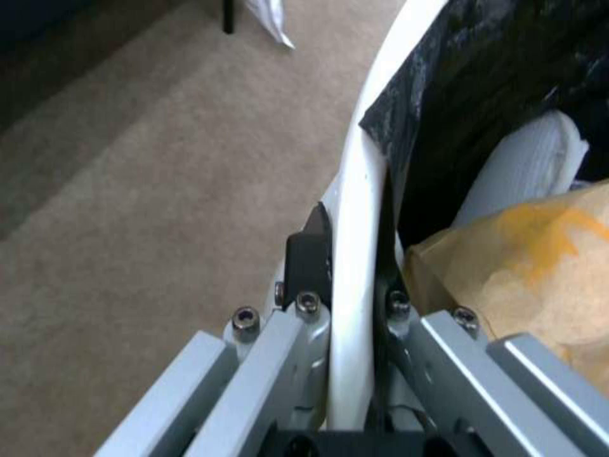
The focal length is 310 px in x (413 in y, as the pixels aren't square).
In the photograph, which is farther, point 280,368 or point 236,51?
point 236,51

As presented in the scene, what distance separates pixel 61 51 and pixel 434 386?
73.5cm

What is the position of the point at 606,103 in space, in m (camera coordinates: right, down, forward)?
(0.164, -0.051, 0.166)

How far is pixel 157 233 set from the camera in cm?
47.4

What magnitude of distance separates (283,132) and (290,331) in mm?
563

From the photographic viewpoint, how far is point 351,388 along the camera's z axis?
0.083m

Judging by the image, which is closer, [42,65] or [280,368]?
[280,368]

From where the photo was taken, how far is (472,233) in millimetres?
136

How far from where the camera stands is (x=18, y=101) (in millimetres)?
504

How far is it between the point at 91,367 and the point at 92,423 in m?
0.050

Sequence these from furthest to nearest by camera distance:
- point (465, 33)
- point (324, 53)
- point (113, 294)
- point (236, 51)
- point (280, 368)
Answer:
point (324, 53), point (236, 51), point (113, 294), point (465, 33), point (280, 368)

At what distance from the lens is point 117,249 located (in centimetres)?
45.1

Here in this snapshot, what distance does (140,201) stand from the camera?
1.602ft

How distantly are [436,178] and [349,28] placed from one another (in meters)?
0.727

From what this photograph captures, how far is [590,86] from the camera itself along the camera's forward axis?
0.168m

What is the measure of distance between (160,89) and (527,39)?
0.595 metres

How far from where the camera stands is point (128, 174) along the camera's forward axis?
0.502 meters

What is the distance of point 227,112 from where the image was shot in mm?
603

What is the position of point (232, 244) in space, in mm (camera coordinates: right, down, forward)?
(-112, 19, 497)

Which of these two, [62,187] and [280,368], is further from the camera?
[62,187]

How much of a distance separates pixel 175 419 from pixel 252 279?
42.5cm

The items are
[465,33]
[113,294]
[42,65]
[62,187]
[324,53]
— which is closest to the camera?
[465,33]

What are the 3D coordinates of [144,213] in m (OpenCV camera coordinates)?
(-0.247, -0.018, 0.482)
